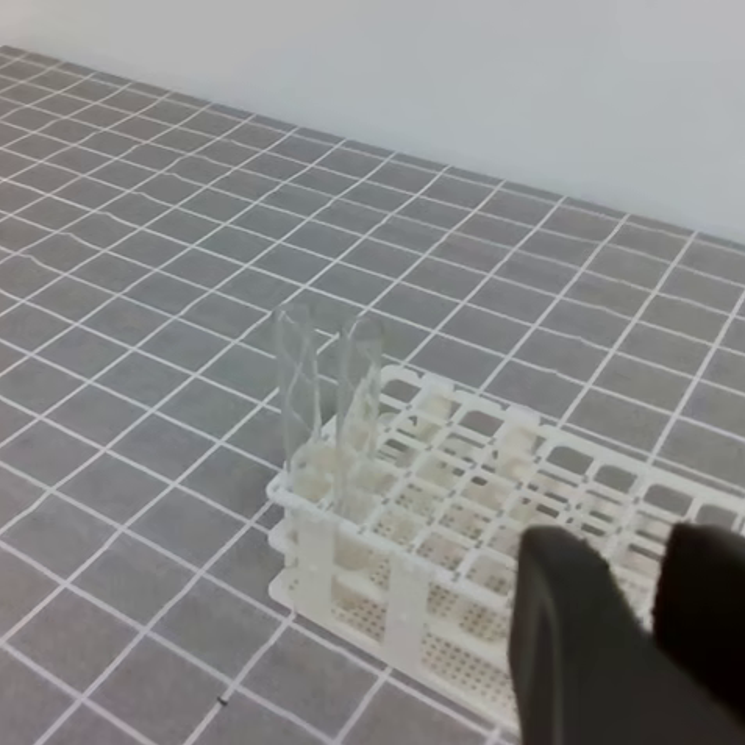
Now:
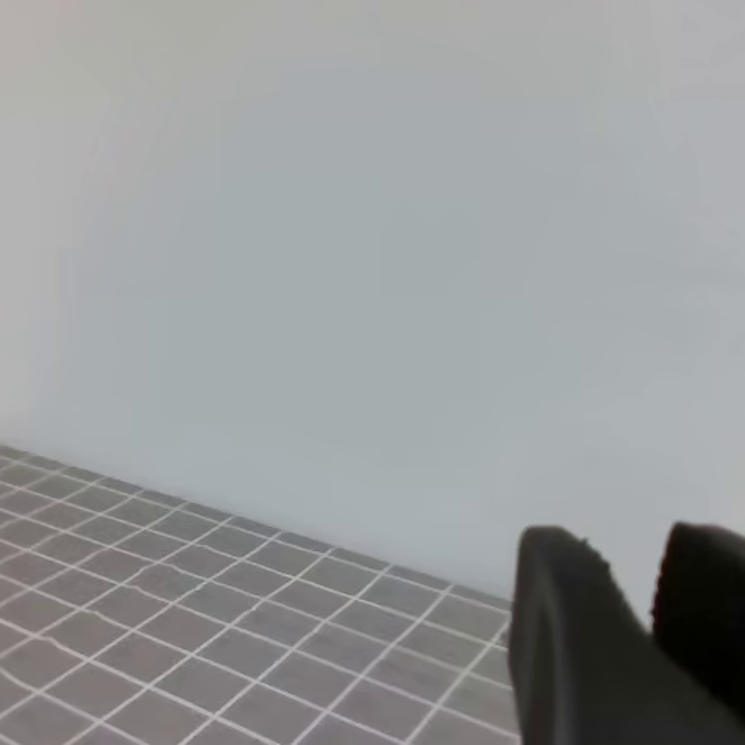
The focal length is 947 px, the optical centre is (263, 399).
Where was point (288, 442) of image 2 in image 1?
[304, 38]
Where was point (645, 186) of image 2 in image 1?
out of view
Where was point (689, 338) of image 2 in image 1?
out of view
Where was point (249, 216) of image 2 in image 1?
out of view
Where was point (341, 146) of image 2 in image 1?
out of view
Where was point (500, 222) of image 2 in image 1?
out of view
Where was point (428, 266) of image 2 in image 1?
out of view
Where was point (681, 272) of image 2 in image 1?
out of view
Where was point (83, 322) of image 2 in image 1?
out of view
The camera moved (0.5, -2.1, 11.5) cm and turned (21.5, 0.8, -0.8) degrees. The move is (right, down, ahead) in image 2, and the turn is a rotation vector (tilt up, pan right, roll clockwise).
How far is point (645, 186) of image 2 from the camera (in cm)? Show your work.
Same point in image 1: out of view, so can't triangulate
Depth by eye ≈ 52.2 cm
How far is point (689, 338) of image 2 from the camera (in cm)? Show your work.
Same point in image 1: out of view, so can't triangulate
Depth by eye ≈ 53.3 cm
